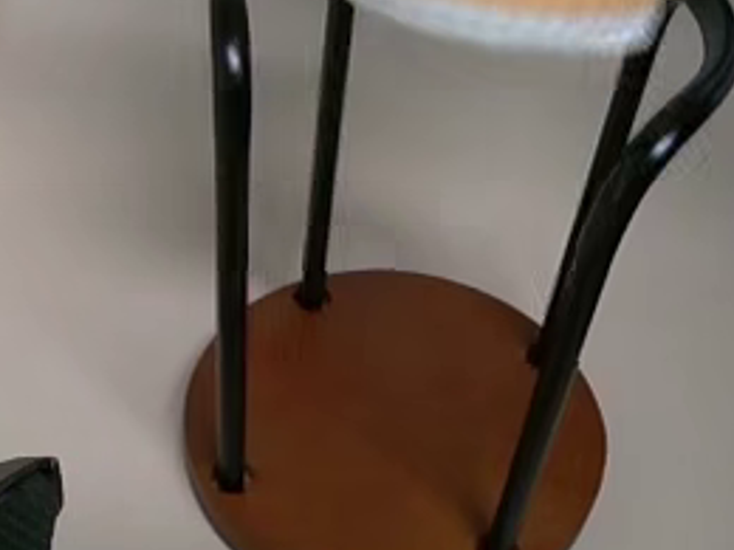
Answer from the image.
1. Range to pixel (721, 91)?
about 195 mm
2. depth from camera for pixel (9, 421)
about 273 mm
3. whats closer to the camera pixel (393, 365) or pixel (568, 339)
pixel (568, 339)
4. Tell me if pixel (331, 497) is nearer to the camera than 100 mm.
no
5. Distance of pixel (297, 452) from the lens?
about 264 mm
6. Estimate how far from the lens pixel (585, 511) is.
about 260 mm
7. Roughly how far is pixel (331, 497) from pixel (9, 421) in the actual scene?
about 85 mm
